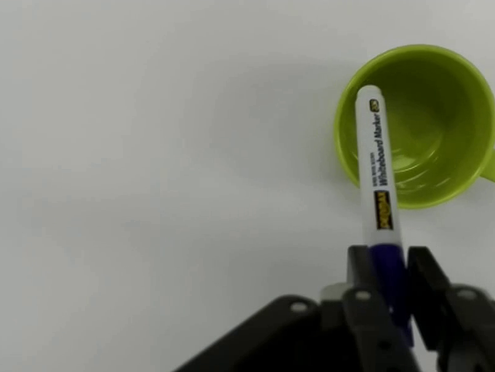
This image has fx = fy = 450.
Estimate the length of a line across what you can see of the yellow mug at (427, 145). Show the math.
Real size: about 8.3 cm
Edge pixels: (405, 46), (441, 203)
Size in pixels = sqrt((441 - 405)^2 + (203 - 46)^2) = 161 px
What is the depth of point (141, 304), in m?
0.375
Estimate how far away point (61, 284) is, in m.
0.373
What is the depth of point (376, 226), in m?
0.173
